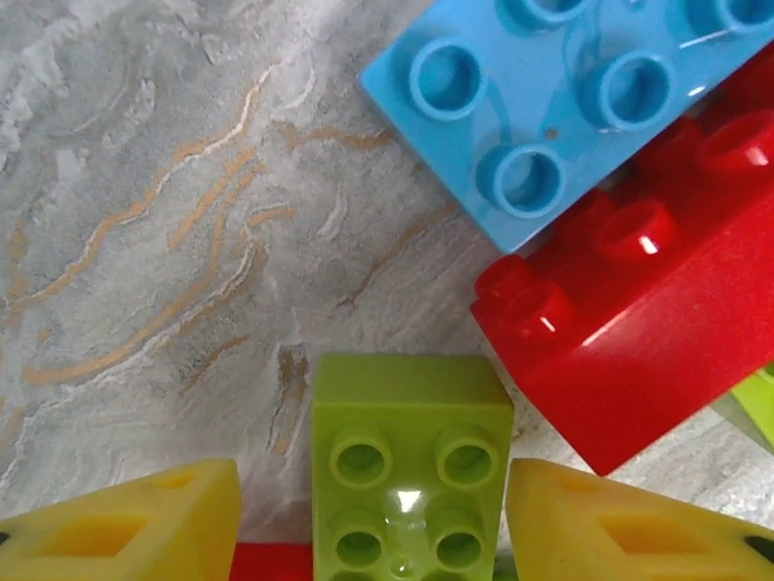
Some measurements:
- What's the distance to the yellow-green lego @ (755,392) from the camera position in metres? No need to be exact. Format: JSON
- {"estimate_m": 0.08}
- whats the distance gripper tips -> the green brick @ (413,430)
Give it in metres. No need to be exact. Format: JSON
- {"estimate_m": 0.02}
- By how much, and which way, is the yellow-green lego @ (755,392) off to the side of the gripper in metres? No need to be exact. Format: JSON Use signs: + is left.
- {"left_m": -0.06}
